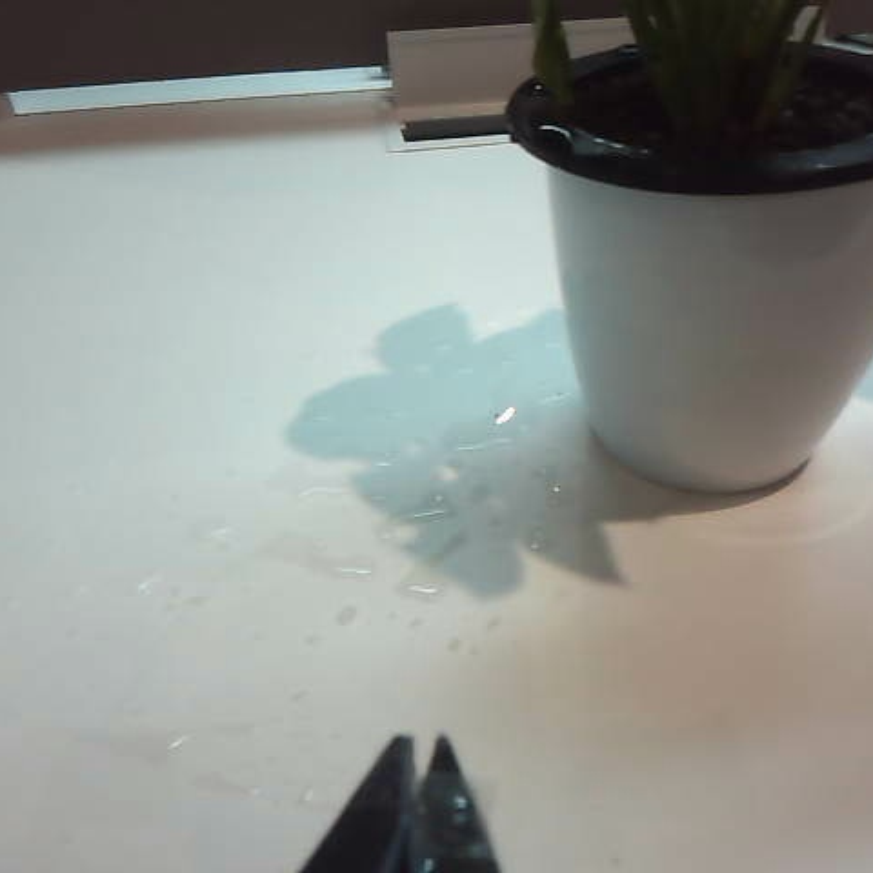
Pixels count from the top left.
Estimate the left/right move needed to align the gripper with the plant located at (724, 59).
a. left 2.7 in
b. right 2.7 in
b
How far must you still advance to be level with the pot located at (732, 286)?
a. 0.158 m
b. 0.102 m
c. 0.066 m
a
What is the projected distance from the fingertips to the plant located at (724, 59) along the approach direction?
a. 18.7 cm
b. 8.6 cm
a
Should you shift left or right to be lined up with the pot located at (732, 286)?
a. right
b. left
a
